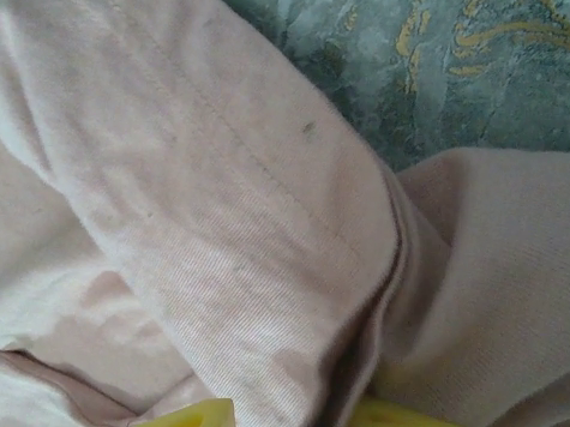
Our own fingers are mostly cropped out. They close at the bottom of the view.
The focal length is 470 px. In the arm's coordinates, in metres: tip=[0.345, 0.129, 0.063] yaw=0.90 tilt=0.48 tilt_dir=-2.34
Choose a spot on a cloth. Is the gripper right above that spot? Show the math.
Cloth: pixel (147, 227)
Where the gripper would land: (285, 417)
Gap right in the picture ≈ -0.041 m
Gap up in the picture ≈ 0.030 m
Picture right, in the arm's axes = (cos(yaw), sin(yaw)) = (cos(0.90), sin(0.90)) = (0.622, 0.783)
Picture up, in the arm's axes = (-sin(yaw), cos(yaw)) = (-0.783, 0.622)
Move = gap right × picture right + gap up × picture up = -0.041 × (0.622, 0.783) + 0.030 × (-0.783, 0.622) = (-0.049, -0.013) m
New position = tip + move = (0.345, 0.129) + (-0.049, -0.013) = (0.296, 0.116) m
Length of the move = √((-0.049)² + (-0.013)²) = 0.051 m
Lined up (within 0.02 m)? 0.051 ≥ 0.02, so no
